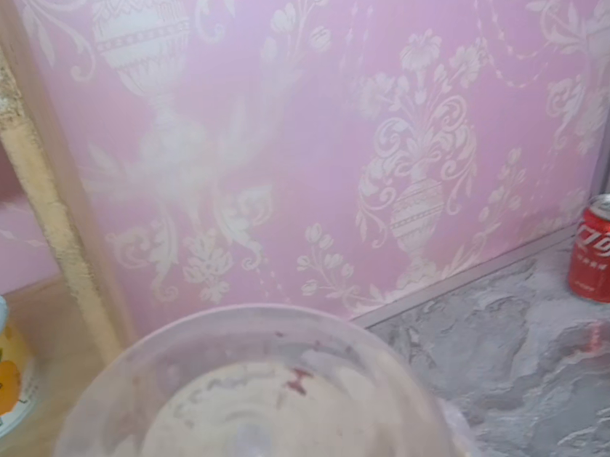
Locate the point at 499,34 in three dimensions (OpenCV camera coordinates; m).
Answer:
(0.218, -0.207, 0.572)

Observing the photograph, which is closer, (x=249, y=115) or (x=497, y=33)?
(x=249, y=115)

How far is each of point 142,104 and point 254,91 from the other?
108mm

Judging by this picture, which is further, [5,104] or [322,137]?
[322,137]

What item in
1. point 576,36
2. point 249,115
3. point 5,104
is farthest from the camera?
point 576,36

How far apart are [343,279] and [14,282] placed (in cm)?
37.8

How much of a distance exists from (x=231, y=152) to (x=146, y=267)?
144mm

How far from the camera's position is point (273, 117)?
0.494 m

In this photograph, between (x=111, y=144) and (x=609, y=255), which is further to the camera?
(x=609, y=255)

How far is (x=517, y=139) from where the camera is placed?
662 millimetres

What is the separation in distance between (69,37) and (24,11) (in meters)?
0.036

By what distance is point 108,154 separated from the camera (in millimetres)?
439

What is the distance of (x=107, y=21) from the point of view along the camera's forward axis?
0.393 m

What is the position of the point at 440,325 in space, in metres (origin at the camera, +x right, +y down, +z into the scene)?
(0.168, 0.114, 0.635)

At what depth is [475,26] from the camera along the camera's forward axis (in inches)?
21.78

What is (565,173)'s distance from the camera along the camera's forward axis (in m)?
0.736

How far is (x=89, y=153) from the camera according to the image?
1.415ft

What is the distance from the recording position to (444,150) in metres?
0.616

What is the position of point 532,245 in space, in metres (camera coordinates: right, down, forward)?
(0.331, 0.022, 0.752)

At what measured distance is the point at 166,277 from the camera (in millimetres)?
523

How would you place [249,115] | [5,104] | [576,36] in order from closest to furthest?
[5,104] < [249,115] < [576,36]

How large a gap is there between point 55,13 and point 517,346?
1.891 ft

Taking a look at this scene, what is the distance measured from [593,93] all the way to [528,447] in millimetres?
446
